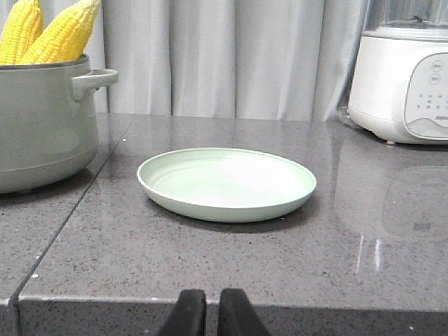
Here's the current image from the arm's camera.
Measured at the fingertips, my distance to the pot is 39 cm.
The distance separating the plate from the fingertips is 42 cm.
